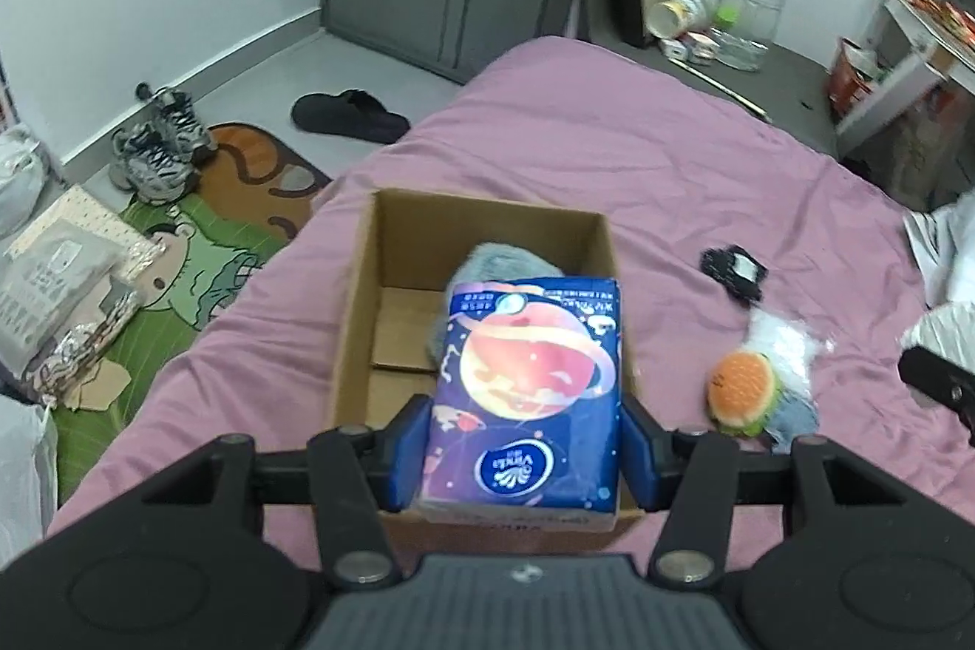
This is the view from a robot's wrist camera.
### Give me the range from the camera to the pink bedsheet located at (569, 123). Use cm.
57.5

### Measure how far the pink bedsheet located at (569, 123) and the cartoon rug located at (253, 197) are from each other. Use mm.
759

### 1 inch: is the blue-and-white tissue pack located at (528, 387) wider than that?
Yep.

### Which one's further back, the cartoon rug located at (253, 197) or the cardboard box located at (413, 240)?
cartoon rug

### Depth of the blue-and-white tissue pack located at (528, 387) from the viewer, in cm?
13.7

